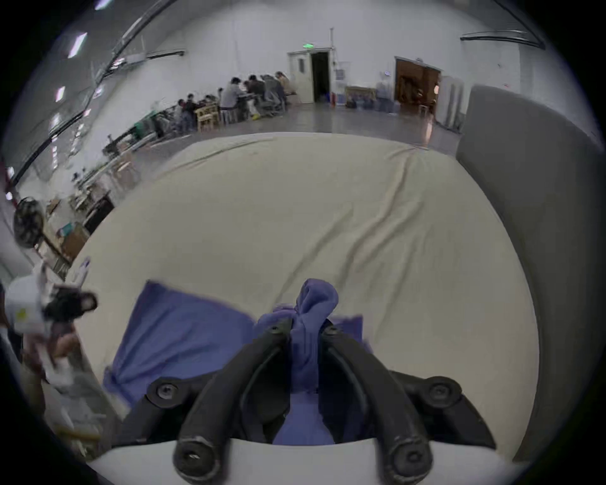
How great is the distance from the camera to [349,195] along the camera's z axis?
511 mm

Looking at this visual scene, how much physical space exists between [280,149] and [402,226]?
2.193ft

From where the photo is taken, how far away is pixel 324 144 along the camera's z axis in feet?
2.647

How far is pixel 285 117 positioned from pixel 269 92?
0.805 m

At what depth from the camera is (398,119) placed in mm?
3781

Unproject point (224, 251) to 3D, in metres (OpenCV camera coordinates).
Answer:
(-0.190, 0.022, 0.408)

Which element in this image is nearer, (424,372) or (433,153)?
(424,372)

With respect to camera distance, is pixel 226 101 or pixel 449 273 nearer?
pixel 449 273

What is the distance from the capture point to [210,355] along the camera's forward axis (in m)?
0.251

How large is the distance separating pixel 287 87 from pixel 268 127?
236.3 centimetres

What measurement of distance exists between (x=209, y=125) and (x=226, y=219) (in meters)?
5.566

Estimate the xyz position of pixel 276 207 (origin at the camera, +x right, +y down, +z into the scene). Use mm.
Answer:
(-74, -100, 499)

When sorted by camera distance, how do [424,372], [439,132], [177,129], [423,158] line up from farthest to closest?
[177,129]
[439,132]
[423,158]
[424,372]

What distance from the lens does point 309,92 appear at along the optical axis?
195.07 inches

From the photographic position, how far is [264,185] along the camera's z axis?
0.583 metres

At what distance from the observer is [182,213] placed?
1.748 ft

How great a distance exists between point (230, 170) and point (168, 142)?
6.375m

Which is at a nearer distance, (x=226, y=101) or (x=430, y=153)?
(x=430, y=153)

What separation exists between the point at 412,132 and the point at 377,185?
12.733 ft

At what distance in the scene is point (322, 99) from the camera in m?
5.404

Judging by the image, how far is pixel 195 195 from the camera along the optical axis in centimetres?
59.4

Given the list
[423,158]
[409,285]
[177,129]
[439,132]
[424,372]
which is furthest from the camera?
[177,129]

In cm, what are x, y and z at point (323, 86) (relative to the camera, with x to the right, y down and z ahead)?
(78.6, -580.1, 500.1)
